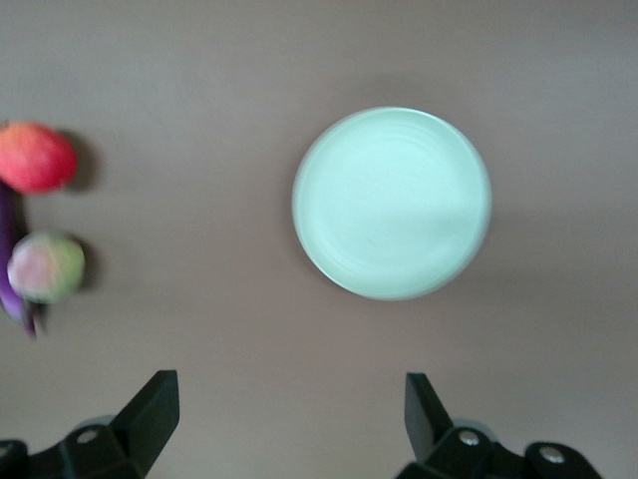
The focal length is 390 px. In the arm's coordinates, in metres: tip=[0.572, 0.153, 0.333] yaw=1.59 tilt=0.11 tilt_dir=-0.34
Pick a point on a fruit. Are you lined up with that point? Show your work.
Fruit: at (38, 162)
Going straight down, the gripper lands at: (319, 234)
Error right in the image ≈ -0.304 m
Error up in the image ≈ 0.093 m
Image right, in the arm's axes = (cos(yaw), sin(yaw)) = (cos(1.59), sin(1.59)) = (-0.019, 1.000)
Image up, in the arm's axes = (-sin(yaw), cos(yaw)) = (-1.000, -0.019)
Move = error right × image right + error up × image up = -0.304 × (-0.019, 1.000) + 0.093 × (-1.000, -0.019) = (-0.087, -0.306) m
New position = tip + move = (0.572, 0.153) + (-0.087, -0.306) = (0.485, -0.153) m
Distance to move = √((-0.087)² + (-0.306)²) = 0.318 m
Lined up (within 0.02 m)? 0.318 ≥ 0.02, so no
